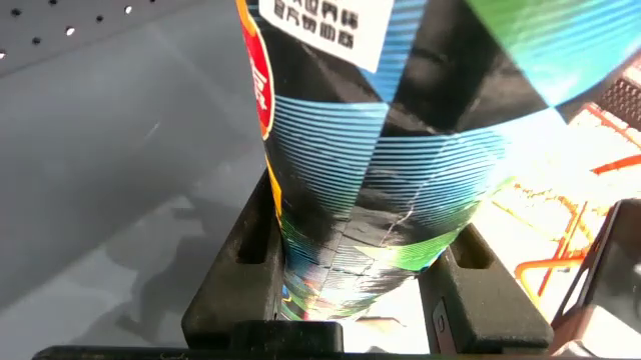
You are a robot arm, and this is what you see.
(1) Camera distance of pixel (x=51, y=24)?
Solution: 25.0 centimetres.
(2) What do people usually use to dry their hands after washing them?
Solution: A towel
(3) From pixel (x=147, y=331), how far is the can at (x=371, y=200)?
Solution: 19.2 centimetres.
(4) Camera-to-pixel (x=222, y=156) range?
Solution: 25.8 centimetres.
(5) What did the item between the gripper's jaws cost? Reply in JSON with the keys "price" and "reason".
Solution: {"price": null, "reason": "The photo can't show what the item cost."}
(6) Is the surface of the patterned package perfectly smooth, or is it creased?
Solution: It is creased, most clearly toward its lower part.
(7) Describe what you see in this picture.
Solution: A shiny package with a blue, black and green checked pattern is close to the camera, between two black gripper jaws. On the left is a plain grey surface with a row of small holes near the top. On the right, the background is very bright, with orange-red wire or bars showing.
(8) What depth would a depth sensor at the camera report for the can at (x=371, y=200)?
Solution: 6.2 centimetres.
